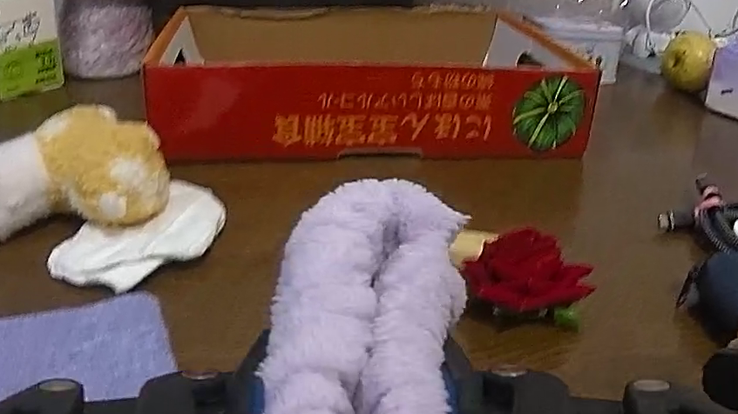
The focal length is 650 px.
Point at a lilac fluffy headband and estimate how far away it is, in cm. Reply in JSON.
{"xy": [367, 310], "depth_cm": 12.6}
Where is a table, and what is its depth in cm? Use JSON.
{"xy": [603, 207], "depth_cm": 40.5}
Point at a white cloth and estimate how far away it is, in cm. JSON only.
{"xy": [148, 237], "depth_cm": 32.3}
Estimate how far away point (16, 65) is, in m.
0.56
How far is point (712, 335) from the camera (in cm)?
28.0
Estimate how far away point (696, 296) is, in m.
0.31
